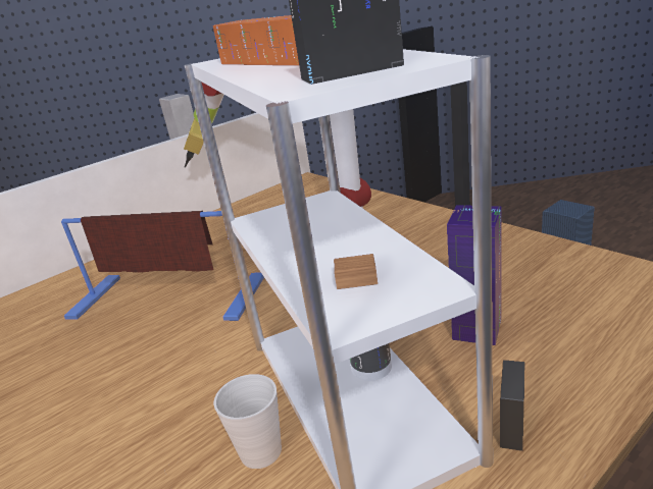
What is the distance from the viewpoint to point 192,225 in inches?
39.35

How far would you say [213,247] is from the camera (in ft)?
4.272

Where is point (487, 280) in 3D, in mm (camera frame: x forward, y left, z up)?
(517, -156, -35)

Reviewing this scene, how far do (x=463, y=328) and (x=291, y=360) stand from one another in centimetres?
27.6

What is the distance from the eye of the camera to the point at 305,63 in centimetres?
42.8

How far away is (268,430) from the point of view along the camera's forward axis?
2.147ft

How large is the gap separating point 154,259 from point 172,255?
0.044m

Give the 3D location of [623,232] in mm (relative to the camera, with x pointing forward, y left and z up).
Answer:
(2461, -1378, 54)

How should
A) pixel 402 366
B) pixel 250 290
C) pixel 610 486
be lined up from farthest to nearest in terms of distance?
1. pixel 610 486
2. pixel 250 290
3. pixel 402 366

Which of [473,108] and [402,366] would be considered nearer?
[473,108]

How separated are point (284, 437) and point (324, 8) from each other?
546 millimetres

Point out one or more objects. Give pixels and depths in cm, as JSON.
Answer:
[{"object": "box", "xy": [512, 404], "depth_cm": 61.7}, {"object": "cup", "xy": [253, 429], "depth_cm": 63.9}, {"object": "block", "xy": [355, 271], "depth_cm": 56.5}]

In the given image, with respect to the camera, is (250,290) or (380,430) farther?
(250,290)

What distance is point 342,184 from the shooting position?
41.97 inches

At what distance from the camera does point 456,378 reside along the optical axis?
77.4 cm

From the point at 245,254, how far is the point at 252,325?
38.6 centimetres

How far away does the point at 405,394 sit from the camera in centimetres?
73.7

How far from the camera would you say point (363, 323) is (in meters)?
0.514
